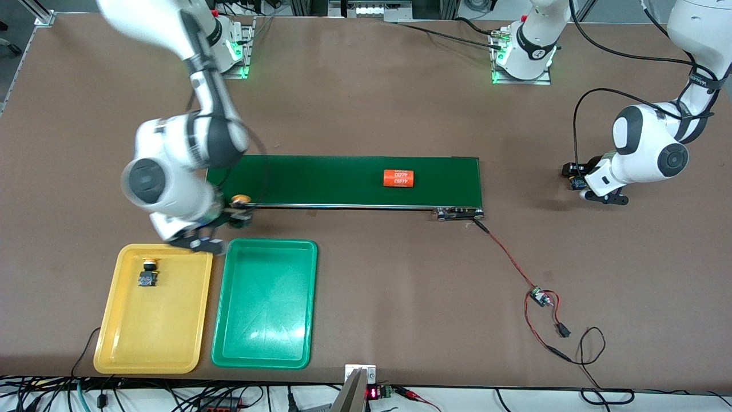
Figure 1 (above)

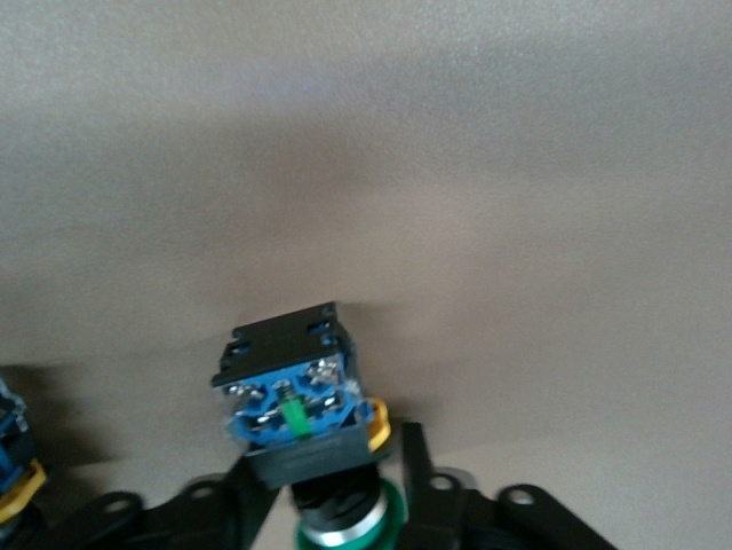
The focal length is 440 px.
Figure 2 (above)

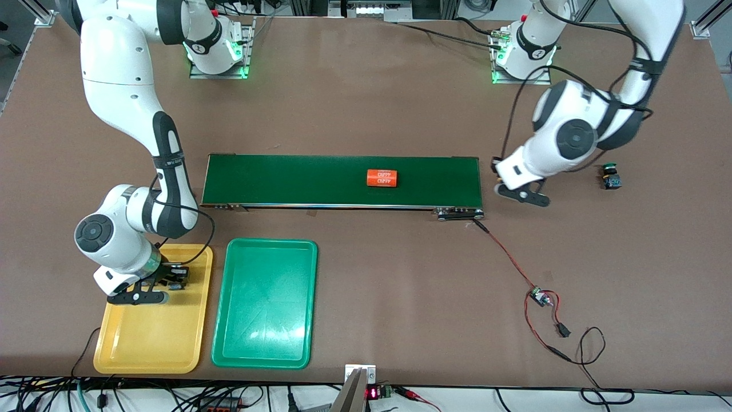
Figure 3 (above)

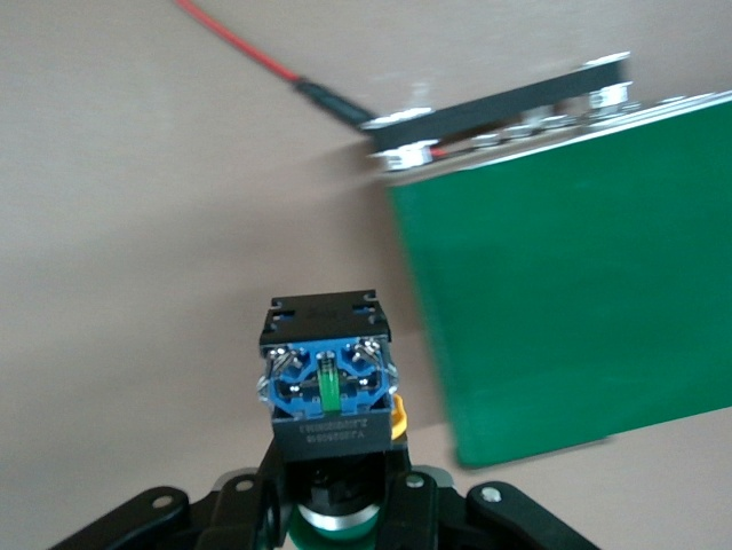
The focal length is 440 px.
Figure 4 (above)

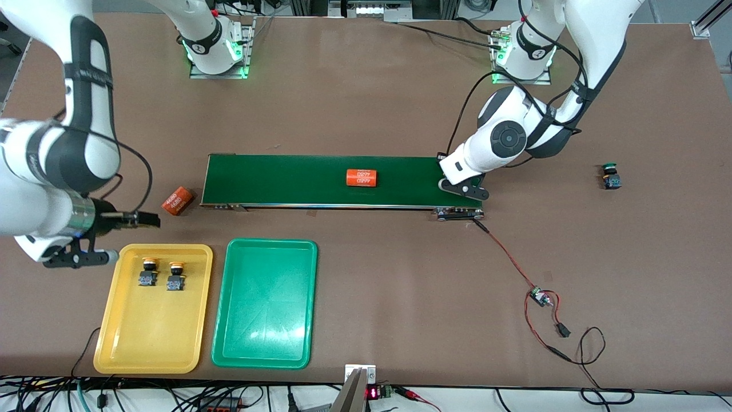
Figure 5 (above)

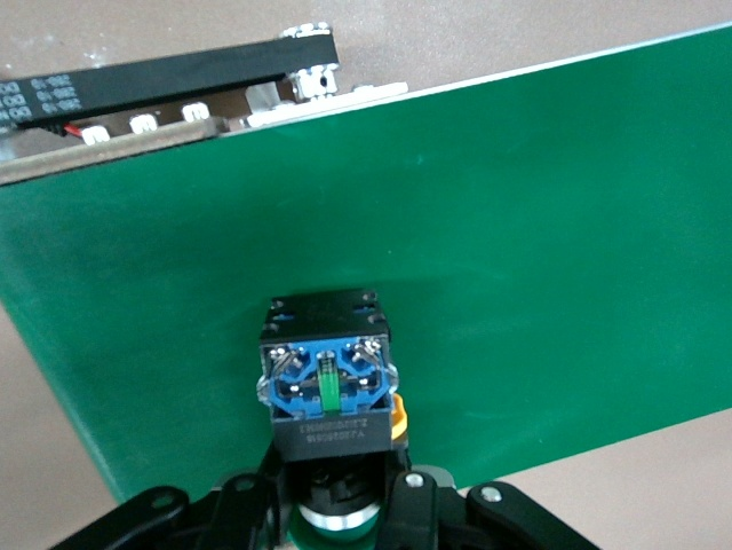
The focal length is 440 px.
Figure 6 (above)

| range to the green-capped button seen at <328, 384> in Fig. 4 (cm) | 11.7 |
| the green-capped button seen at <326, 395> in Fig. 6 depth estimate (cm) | 11.9 |
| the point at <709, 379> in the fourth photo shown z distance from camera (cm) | 21.5 |
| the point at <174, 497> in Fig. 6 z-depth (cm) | 10.9 |
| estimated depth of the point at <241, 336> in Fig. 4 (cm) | 27.4 |
